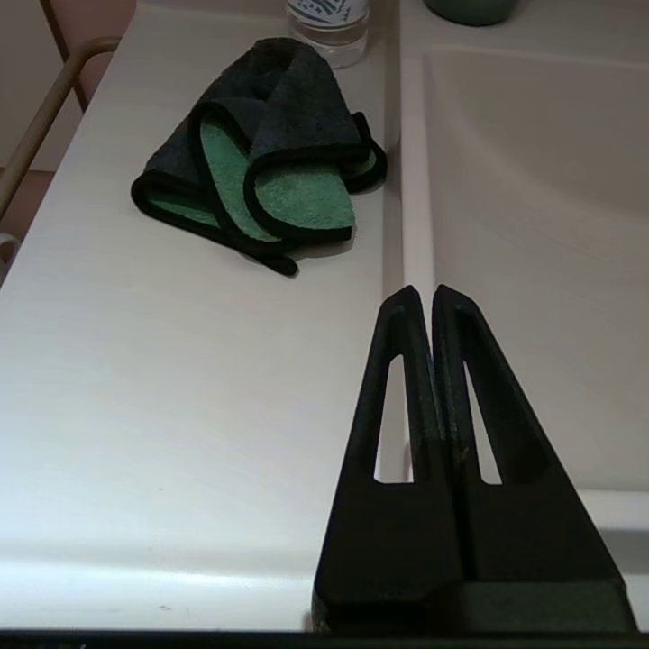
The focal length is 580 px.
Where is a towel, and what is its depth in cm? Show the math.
Position in the image: (255, 172)
Opposite edges: (196, 104), (352, 233)
Size in the image = sqrt((352 - 196)^2 + (233 - 104)^2) = 202 px
True size: about 12.8 cm
Distance = focal length * true size / size in the image = 580 * 12.8 / 202 = 36.8 cm
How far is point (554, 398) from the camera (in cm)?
36.9
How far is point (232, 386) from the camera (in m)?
0.31
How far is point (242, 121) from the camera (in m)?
0.36
